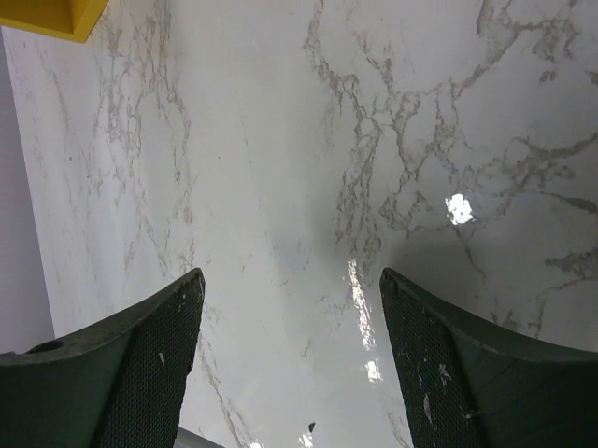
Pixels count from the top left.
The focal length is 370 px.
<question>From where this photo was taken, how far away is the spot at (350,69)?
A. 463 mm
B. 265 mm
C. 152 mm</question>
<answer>C</answer>
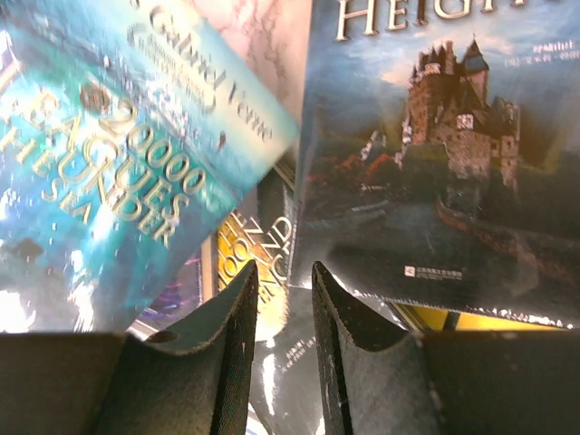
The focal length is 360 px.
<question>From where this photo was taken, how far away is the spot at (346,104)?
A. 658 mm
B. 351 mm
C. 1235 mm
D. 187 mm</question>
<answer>D</answer>
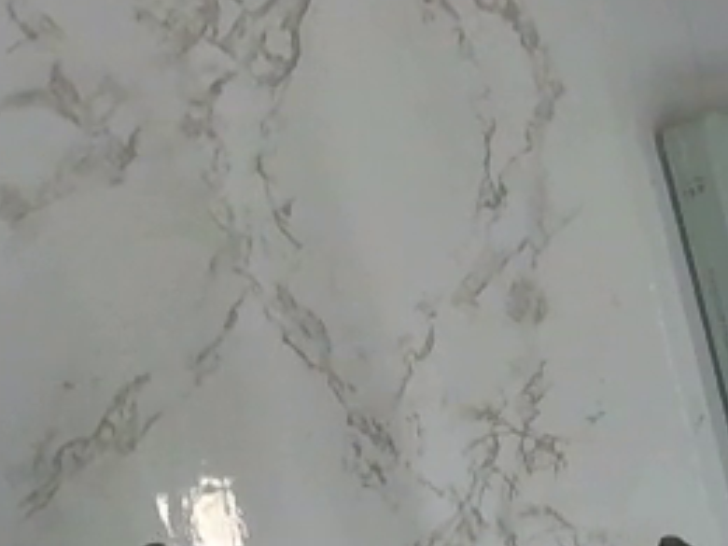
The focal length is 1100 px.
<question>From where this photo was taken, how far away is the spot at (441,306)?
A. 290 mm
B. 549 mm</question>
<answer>A</answer>
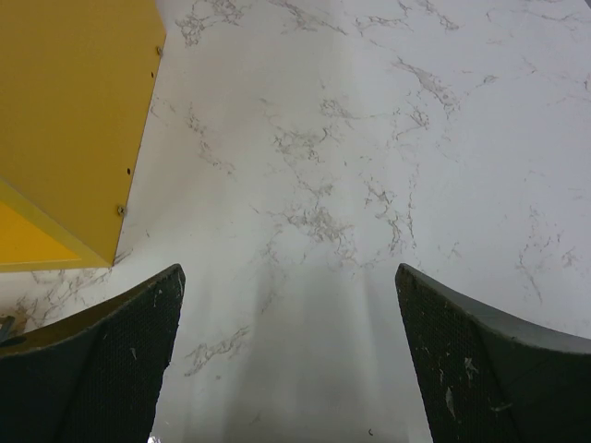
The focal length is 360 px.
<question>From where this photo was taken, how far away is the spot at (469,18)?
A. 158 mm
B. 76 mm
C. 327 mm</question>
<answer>C</answer>
